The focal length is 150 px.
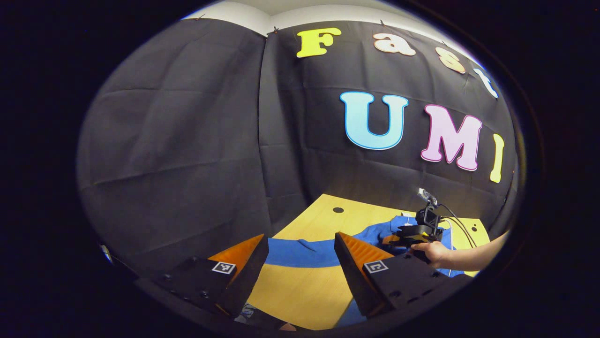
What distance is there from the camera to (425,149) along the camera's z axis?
0.521 meters

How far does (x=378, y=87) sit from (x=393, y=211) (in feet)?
2.368

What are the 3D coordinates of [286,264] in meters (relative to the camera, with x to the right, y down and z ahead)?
(-0.040, 0.305, 0.367)

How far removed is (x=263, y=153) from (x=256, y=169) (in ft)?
0.369

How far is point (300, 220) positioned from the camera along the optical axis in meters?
0.608

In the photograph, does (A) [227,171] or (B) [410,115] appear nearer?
(B) [410,115]

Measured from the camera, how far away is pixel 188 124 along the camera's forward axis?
0.521m

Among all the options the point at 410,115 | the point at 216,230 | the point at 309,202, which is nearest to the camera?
the point at 410,115

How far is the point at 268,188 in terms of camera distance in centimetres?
92.9

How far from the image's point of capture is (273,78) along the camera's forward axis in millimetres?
719

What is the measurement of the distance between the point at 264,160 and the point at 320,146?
0.340 meters

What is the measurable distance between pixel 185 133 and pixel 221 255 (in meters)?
0.696

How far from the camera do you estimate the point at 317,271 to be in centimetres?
34.1

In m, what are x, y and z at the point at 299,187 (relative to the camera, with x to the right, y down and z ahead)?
(-0.003, 0.098, 0.956)

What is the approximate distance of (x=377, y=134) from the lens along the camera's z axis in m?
0.622

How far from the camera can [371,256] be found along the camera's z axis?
0.089 meters

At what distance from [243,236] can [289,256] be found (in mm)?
553

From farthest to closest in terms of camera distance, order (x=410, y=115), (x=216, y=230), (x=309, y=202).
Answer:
(x=309, y=202) > (x=216, y=230) > (x=410, y=115)

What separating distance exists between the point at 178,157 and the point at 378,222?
974mm

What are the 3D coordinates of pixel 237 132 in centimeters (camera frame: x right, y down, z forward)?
(-33.2, -25.0, 72.3)

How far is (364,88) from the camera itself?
561 mm

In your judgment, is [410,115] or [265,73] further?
[265,73]

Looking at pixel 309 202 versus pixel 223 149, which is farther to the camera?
pixel 309 202
